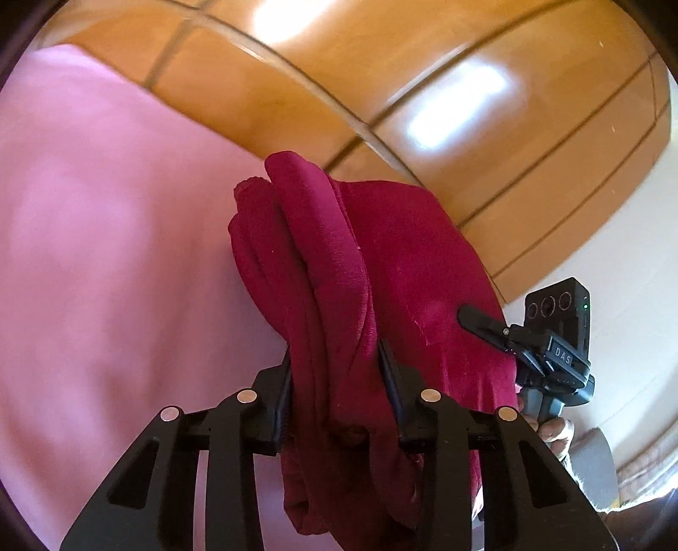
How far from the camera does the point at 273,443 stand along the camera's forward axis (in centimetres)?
6.4

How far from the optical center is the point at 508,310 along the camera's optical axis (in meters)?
1.145

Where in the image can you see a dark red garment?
(382, 263)

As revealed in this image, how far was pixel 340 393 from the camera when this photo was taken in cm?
10.0

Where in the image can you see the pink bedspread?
(106, 254)

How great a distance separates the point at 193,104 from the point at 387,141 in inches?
14.70

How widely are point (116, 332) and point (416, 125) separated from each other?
0.548 meters

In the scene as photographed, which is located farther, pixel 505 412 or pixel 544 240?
pixel 544 240

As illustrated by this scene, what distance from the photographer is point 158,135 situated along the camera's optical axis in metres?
0.218

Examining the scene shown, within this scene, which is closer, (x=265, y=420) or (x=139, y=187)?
(x=265, y=420)

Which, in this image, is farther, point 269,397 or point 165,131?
point 165,131

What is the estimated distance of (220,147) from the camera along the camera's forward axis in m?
0.319

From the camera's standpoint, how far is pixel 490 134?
0.459 metres

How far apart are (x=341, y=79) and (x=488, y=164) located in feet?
1.327

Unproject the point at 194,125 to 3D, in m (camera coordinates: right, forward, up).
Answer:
(-0.224, 0.305, 0.243)

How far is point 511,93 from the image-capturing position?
0.370 metres

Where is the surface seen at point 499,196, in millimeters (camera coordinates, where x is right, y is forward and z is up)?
(444, 605, 240)

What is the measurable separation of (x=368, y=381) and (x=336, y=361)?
1.6cm

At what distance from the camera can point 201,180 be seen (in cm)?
23.5
